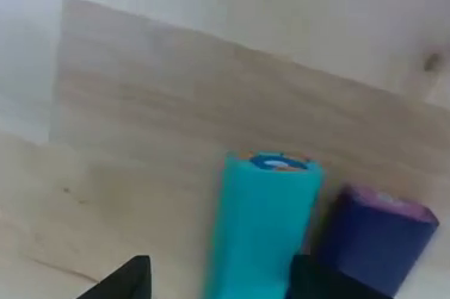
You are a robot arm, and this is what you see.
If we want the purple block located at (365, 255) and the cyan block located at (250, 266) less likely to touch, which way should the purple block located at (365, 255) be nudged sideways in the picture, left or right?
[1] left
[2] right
[2]
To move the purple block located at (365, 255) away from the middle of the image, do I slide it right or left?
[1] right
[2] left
[1]
